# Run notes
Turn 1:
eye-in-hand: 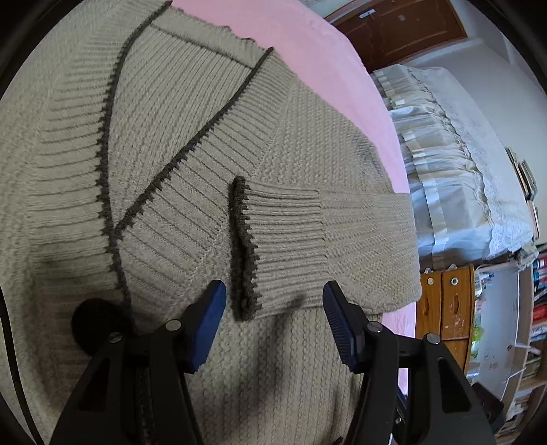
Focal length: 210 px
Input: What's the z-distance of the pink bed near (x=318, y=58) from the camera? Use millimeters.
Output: About 300 millimeters.
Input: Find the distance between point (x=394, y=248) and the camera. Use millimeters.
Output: About 210 millimeters.
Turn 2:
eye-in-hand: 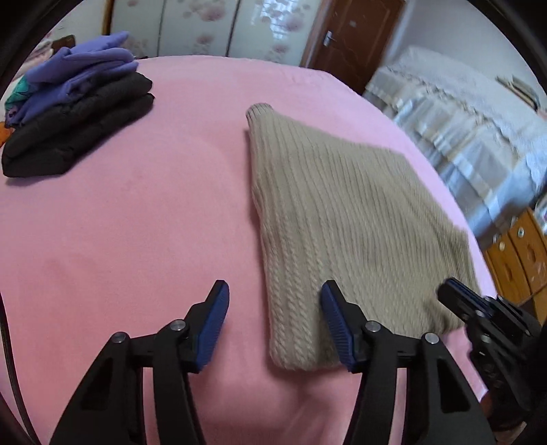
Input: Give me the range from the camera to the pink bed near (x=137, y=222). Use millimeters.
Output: About 180 millimeters.
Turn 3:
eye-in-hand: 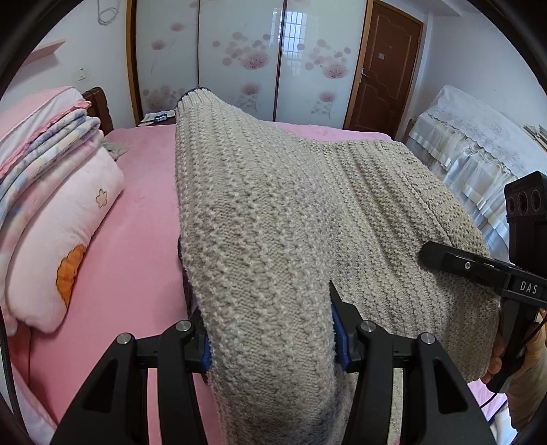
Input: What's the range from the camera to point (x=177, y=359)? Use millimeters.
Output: About 53 millimeters.
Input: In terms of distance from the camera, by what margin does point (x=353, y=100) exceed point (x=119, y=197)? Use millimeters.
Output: About 972 millimeters.
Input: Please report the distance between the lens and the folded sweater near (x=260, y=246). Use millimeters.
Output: About 75 millimeters.
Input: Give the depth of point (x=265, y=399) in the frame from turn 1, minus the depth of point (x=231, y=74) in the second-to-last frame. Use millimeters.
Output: -508 millimeters.
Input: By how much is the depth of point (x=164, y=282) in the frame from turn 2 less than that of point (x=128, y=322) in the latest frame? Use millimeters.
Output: 217 millimeters.
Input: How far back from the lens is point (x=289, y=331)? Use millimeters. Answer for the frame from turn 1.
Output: About 127 millimeters.
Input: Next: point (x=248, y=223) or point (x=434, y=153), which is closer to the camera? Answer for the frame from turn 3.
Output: Point (x=248, y=223).
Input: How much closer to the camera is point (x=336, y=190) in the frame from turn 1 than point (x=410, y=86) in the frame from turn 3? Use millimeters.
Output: 1652 millimeters.
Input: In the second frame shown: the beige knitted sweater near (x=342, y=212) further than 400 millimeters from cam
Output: Nope.
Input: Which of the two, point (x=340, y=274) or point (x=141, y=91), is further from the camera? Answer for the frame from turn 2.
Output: Point (x=141, y=91).
